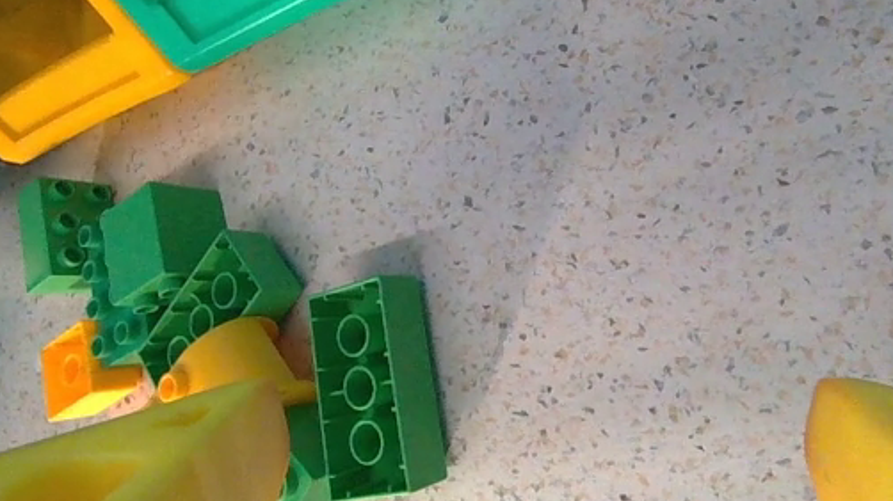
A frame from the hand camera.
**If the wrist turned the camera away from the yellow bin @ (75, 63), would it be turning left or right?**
right

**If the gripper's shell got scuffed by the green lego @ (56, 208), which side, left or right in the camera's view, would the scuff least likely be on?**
right

